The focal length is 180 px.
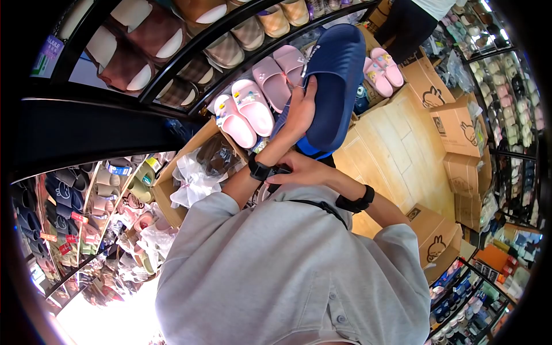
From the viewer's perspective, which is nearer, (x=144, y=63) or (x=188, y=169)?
(x=144, y=63)

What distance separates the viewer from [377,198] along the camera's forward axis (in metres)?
0.36

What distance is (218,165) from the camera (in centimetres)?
77.1

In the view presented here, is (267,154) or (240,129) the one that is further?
(240,129)

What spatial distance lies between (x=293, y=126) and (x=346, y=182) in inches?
6.64

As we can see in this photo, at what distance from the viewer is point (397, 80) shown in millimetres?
699

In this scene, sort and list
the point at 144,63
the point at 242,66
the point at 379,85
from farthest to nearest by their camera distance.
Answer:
the point at 379,85 > the point at 242,66 > the point at 144,63

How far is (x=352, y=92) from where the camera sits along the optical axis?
0.944 feet

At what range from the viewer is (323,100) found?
33.2 cm

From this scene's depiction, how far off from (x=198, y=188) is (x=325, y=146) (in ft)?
2.15

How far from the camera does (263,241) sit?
27.2 cm

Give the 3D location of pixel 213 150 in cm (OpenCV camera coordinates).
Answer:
(-32.7, -11.0, 79.8)

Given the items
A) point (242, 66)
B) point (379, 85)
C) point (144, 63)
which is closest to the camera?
point (144, 63)

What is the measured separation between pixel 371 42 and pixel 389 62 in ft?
0.60

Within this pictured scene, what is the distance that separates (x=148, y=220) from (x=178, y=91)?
0.99 metres

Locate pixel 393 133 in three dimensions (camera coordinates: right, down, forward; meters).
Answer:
(1.176, -0.421, 1.546)

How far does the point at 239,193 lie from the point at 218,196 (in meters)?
0.05

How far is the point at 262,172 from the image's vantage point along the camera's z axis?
37.3 cm

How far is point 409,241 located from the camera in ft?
1.01

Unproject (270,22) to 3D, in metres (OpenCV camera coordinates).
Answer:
(-0.036, -0.517, 0.435)

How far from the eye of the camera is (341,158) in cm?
154.3

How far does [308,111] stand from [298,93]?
0.05 m
